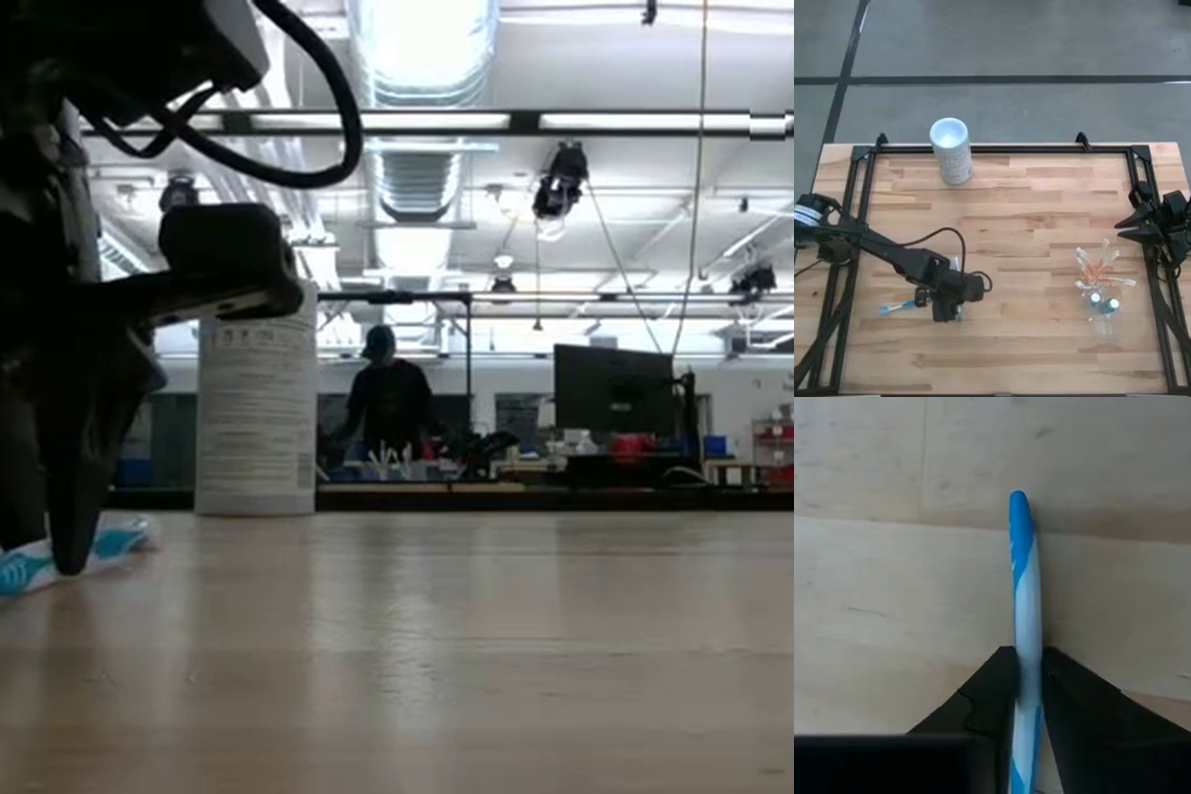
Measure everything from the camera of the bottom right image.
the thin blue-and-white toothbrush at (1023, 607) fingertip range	19 millimeters
